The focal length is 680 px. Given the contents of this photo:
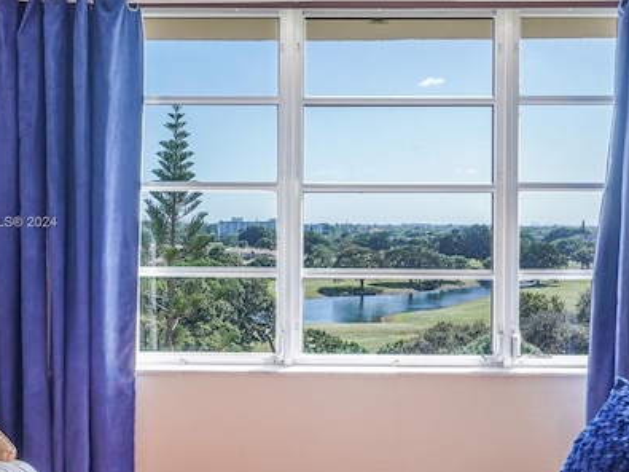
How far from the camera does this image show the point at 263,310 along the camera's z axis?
125 inches

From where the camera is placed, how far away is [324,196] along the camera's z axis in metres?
3.17

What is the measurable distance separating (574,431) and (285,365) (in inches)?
51.5

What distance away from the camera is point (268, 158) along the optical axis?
10.4 ft

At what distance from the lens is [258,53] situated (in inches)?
125

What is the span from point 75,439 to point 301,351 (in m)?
1.02

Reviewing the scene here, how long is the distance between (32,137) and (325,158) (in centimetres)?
126

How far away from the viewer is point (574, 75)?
302 centimetres

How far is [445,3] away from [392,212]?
97cm

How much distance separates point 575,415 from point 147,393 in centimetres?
189

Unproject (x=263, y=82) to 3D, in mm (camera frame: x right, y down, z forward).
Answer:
(-235, -719, 3171)

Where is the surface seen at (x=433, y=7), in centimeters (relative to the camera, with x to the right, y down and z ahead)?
(54, -103, 299)

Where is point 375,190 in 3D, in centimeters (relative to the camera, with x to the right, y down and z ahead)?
(28, -21, 314)

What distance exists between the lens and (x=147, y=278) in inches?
126

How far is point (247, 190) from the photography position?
3.17m

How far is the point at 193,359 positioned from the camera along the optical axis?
10.5 feet

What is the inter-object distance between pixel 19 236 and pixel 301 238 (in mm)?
1204

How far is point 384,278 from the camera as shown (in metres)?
3.15
